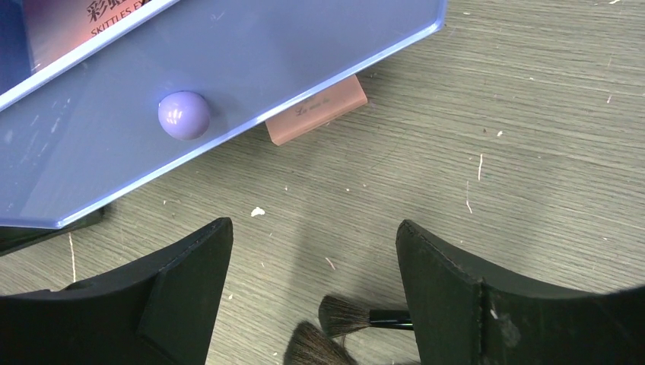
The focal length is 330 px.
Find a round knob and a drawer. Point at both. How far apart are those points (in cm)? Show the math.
Round knob: pixel (184, 112), depth ≈ 12.0 cm
Drawer: pixel (254, 53), depth ≈ 12.0 cm
Gap across the image ≈ 3.3 cm
Depth gap = 12.0 − 12.0 = 0.0 cm
Straight-line distance = √(gap across the image² + depth gap²) = √(3.3² + 0.0²) = 3.3 cm
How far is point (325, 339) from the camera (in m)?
0.207
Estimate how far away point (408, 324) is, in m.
0.194
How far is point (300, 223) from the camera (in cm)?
22.9
